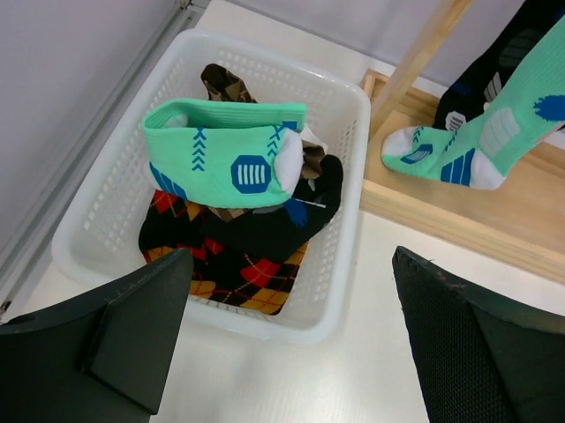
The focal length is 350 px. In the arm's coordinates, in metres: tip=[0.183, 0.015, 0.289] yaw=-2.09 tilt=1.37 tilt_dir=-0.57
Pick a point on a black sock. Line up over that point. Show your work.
Black sock: pixel (269, 233)
Spot straight below the gripper: (241, 326)
Gap right in the image ≈ 0.030 m
Gap up in the image ≈ 0.114 m
Image right, in the arm's axes = (cos(yaw), sin(yaw)) = (cos(-2.09), sin(-2.09)) = (-0.496, -0.868)
Image up, in the arm's axes = (-sin(yaw), cos(yaw)) = (0.868, -0.496)
Move = gap right × image right + gap up × image up = 0.030 × (-0.496, -0.868) + 0.114 × (0.868, -0.496) = (0.084, -0.083) m
Goal = tip + move = (0.183, 0.015) + (0.084, -0.083) = (0.267, -0.068) m
Distance to move = √(0.084² + (-0.083)²) = 0.118 m
Lined up to begin with (within 0.02 m)? 0.118 ≥ 0.02, so no
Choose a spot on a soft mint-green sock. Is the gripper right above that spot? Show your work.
Soft mint-green sock: pixel (222, 154)
Spot straight below the gripper: (241, 326)
Gap right in the image ≈ -0.033 m
Gap up in the image ≈ 0.176 m
Image right, in the arm's axes = (cos(yaw), sin(yaw)) = (cos(-2.09), sin(-2.09)) = (-0.496, -0.868)
Image up, in the arm's axes = (-sin(yaw), cos(yaw)) = (0.868, -0.496)
Move = gap right × image right + gap up × image up = -0.033 × (-0.496, -0.868) + 0.176 × (0.868, -0.496) = (0.169, -0.059) m
Goal = tip + move = (0.183, 0.015) + (0.169, -0.059) = (0.352, -0.044) m
Distance to move = √(0.169² + (-0.059)²) = 0.179 m
Lined up (within 0.02 m)? 0.179 ≥ 0.02, so no
